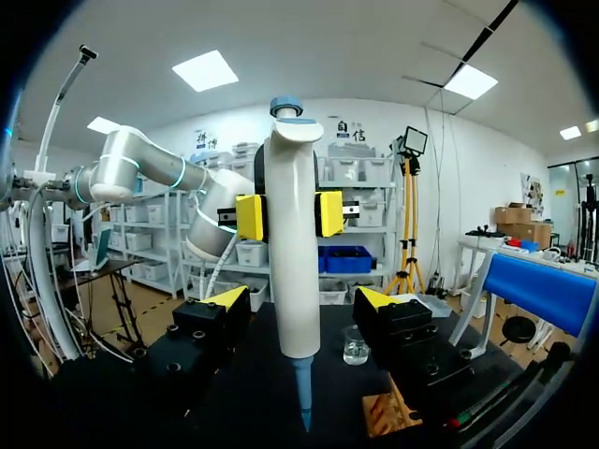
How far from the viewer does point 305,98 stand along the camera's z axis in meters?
2.302

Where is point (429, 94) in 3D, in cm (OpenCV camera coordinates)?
(163.7, -162.1, 180.5)

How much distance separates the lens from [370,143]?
7.360ft

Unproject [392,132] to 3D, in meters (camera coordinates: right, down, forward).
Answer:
(1.159, -1.131, 2.211)

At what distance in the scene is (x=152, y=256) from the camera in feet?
6.588

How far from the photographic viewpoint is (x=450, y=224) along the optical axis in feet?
7.081

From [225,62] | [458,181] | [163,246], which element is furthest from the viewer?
[163,246]

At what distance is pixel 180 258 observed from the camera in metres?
1.958

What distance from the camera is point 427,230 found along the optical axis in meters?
2.177

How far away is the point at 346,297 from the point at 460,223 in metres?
1.950

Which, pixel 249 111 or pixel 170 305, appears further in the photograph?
pixel 249 111

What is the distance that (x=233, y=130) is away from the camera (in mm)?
2405

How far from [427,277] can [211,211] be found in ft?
8.916

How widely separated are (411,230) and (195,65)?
304.8 cm

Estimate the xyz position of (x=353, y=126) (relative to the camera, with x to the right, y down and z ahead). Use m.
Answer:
(0.629, -1.171, 2.257)

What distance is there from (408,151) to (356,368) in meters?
1.683

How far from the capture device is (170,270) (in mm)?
1973

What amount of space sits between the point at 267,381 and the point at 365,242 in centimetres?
213.3

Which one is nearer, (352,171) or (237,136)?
(352,171)

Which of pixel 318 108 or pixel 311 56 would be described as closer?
pixel 311 56

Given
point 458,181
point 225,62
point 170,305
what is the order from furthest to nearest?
1. point 458,181
2. point 170,305
3. point 225,62

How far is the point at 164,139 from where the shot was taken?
2.508 meters

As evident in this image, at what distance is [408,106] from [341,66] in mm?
1222
